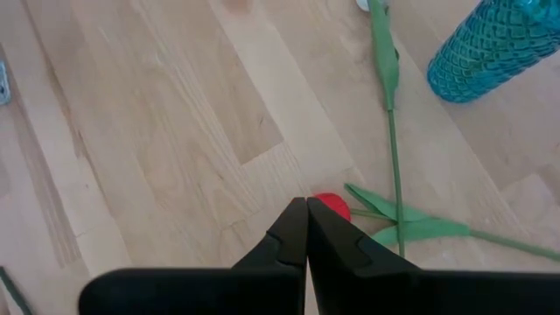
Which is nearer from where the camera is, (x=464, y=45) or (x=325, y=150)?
(x=464, y=45)

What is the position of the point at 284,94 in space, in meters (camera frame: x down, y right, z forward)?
(-0.064, 0.004, 0.276)

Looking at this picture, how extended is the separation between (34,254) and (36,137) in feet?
0.41

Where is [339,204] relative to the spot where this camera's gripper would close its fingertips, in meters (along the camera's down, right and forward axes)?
(0.020, 0.039, 0.131)

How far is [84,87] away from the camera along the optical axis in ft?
1.00

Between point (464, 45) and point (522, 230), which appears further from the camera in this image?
point (522, 230)

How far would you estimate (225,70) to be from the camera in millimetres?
287

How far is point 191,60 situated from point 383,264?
0.949 ft

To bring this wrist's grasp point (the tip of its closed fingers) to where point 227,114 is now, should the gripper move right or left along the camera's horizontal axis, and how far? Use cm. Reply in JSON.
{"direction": "left", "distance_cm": 6.3}

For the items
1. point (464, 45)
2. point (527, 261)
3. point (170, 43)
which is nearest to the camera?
point (464, 45)

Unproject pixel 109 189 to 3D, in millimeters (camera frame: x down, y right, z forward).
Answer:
(31, -176, 288)

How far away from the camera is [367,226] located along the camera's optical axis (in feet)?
0.83

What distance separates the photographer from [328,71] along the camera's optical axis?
0.27m

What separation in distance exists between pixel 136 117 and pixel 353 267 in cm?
29.5

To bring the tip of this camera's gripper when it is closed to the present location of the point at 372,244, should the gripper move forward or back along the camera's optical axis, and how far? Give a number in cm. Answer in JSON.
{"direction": "back", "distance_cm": 4.1}

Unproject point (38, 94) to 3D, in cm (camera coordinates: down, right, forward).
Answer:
(-7.2, -27.0, 31.1)

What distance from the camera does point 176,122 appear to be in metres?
0.29

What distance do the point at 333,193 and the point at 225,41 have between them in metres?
0.19

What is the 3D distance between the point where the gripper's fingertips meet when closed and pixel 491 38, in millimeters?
164

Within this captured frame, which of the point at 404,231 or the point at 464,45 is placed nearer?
the point at 464,45

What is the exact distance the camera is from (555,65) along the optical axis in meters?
0.25

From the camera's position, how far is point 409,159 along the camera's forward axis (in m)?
0.26

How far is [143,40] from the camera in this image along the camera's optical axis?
0.30 meters

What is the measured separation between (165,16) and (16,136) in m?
0.21

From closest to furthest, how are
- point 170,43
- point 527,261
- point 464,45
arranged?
point 464,45, point 527,261, point 170,43

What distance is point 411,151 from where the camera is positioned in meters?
0.26

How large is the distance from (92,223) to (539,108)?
43.8 cm
